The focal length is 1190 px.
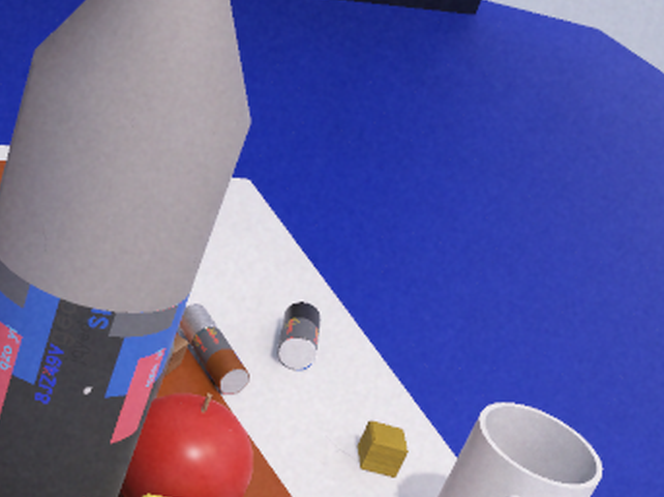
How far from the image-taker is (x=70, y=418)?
48.4 centimetres

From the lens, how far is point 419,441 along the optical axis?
0.763 m

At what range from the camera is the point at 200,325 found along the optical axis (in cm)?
75.1

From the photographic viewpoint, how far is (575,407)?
262.0 cm

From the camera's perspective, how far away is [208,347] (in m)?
0.737

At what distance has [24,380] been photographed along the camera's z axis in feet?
1.557
